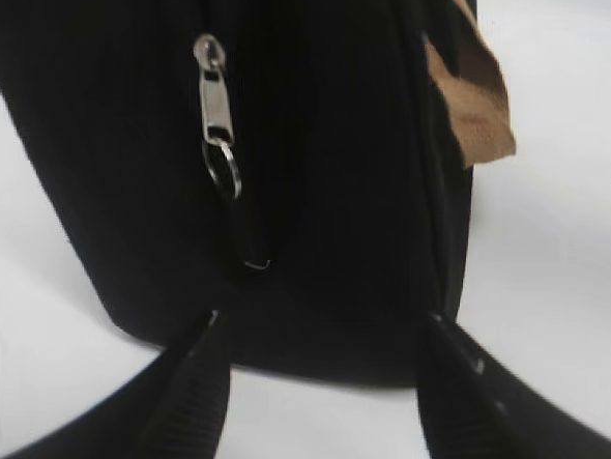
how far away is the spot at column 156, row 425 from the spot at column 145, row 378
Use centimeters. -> 1.5
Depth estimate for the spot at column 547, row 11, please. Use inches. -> 12.9
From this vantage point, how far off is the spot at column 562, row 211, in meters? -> 0.244
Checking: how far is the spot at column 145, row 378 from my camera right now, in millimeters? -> 89
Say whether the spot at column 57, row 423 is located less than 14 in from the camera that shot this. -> yes
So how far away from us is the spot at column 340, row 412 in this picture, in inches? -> 8.1
